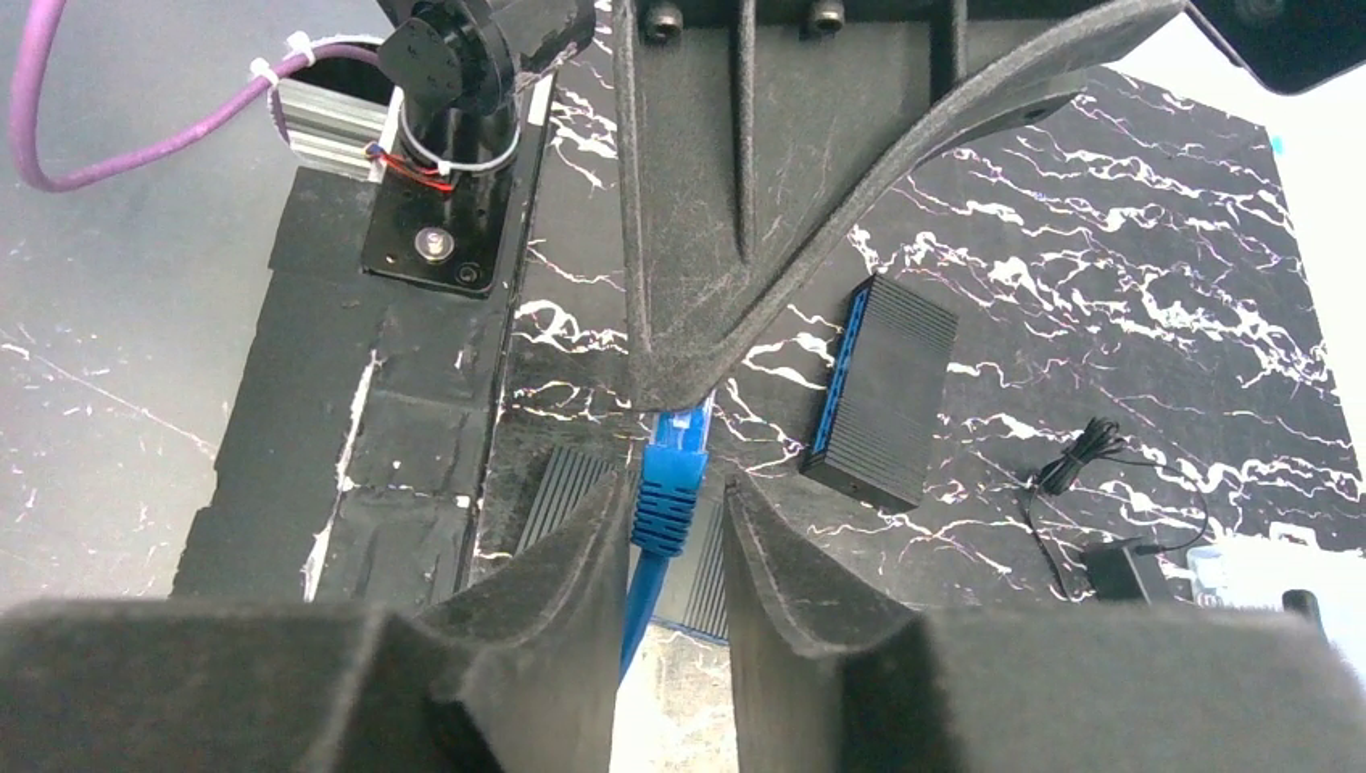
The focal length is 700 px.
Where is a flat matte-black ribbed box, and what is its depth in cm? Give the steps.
Pixel: (881, 387)
Endpoints: (830, 376), (938, 409)
Apparent span = √((938 - 830)² + (409 - 376)²) = 113 px
Actual span ≈ 7.0 cm
Distance = focal length × actual span / apparent span = 700 × 7.0 / 113 = 43.4 cm
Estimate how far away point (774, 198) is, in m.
0.133
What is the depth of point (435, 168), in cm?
39.1
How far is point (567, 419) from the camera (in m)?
0.382
